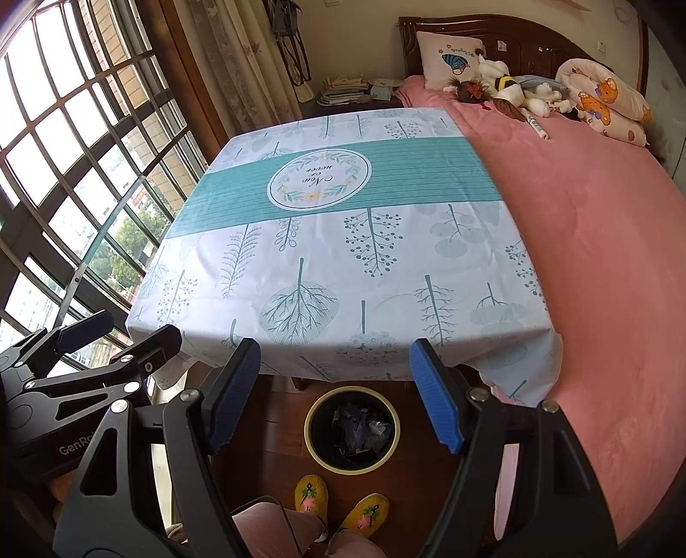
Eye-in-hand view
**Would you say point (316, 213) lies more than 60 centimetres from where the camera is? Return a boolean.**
False

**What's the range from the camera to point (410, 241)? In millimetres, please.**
347 millimetres

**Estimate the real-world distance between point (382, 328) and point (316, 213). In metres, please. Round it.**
0.22 metres

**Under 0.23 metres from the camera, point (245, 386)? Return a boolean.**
True

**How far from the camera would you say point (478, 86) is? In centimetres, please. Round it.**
87 centimetres

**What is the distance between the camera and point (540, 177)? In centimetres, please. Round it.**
57 centimetres

